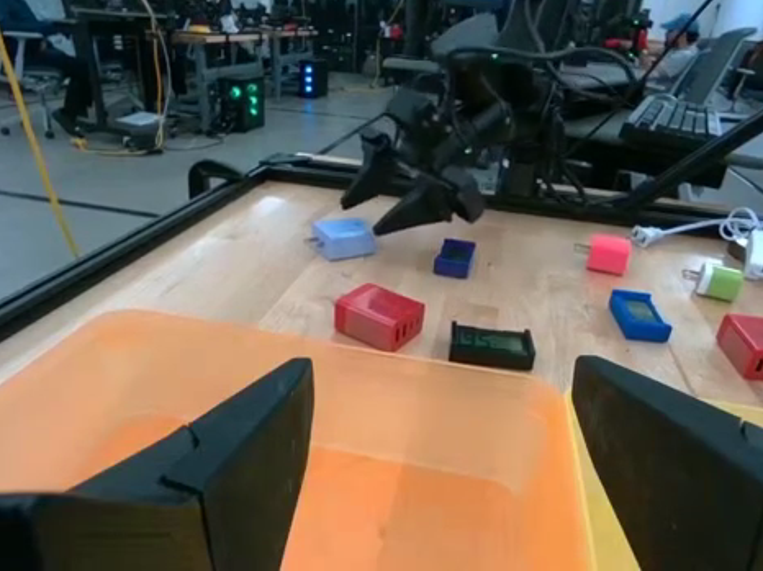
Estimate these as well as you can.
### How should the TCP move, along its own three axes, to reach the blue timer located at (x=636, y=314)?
right 7.7 in, down 4.9 in, forward 12.6 in

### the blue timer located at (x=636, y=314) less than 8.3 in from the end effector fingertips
no

